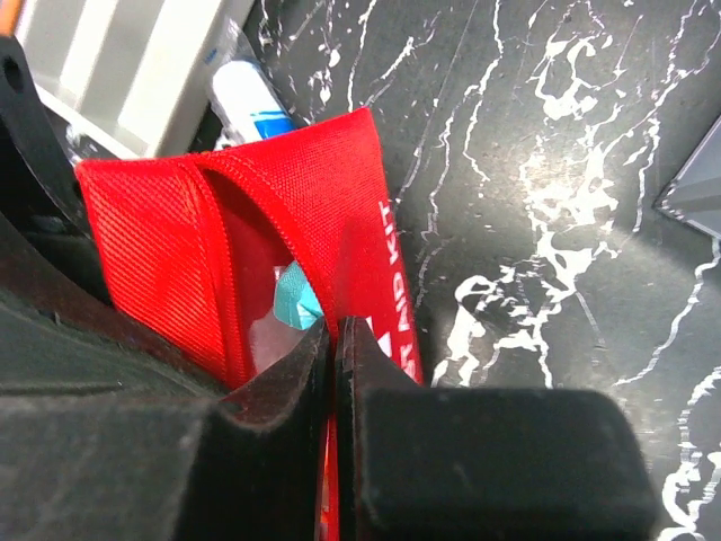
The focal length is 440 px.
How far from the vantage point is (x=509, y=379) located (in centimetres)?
25.3

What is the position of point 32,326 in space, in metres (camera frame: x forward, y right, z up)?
(0.099, -0.075, -0.012)

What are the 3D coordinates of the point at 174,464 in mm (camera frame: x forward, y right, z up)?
(31, -13, -13)

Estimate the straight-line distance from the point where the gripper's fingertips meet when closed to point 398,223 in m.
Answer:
0.129

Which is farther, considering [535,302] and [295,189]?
[535,302]

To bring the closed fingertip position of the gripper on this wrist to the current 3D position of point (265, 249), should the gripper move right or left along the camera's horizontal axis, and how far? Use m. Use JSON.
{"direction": "left", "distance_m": 0.022}

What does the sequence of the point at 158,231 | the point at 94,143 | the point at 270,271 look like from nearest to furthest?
1. the point at 158,231
2. the point at 270,271
3. the point at 94,143

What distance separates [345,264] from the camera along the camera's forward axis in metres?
0.151

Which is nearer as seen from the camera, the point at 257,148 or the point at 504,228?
the point at 257,148

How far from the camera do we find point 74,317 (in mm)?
102

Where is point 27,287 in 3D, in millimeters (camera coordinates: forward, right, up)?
(93, -71, -3)

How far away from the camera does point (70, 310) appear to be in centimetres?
10.2

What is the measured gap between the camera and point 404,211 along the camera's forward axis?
0.263 m

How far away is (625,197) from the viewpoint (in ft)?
0.741

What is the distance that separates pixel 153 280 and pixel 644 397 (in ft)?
0.798

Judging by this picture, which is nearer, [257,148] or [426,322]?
[257,148]

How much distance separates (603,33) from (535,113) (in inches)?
1.90

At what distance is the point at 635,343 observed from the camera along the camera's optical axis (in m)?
0.231

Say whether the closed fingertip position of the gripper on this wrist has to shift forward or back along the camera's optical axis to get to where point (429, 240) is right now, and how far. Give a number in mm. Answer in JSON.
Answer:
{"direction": "forward", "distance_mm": 111}

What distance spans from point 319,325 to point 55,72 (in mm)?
339

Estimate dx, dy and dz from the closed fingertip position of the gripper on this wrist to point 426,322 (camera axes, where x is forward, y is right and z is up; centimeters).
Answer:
(11.6, 4.7, -1.2)

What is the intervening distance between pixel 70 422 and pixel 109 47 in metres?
0.337

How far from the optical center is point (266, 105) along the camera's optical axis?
0.837 ft

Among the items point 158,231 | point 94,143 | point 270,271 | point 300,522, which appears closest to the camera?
point 300,522

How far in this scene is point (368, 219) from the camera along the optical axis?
0.174 m

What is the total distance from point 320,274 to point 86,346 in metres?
0.063

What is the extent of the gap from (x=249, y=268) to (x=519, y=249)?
164mm
